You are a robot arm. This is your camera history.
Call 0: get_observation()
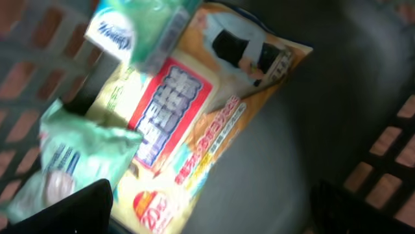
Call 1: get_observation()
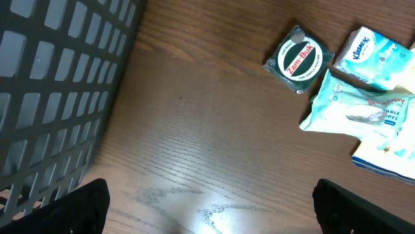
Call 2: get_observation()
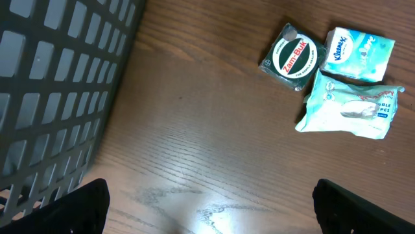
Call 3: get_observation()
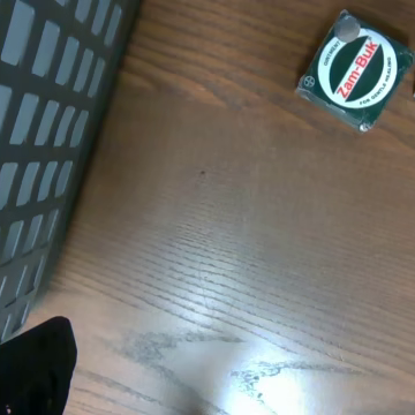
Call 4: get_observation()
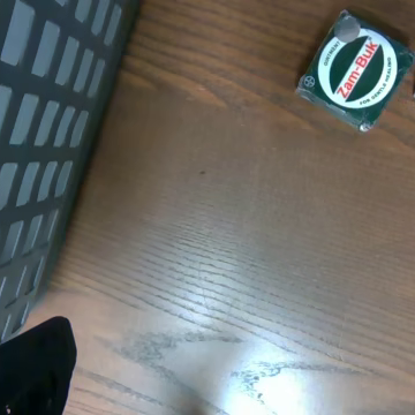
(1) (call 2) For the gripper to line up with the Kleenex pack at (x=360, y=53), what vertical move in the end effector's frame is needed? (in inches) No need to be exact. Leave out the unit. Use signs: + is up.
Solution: 1
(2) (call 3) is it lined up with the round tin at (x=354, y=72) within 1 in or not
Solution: No.
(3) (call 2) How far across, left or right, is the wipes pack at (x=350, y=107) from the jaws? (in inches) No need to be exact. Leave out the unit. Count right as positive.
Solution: 7
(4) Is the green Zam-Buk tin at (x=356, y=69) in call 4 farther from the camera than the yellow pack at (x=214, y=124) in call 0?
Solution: Yes.
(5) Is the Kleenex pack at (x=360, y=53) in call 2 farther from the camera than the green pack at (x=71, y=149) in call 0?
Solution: Yes.
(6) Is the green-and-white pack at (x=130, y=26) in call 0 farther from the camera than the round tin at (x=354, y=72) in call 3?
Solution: No.
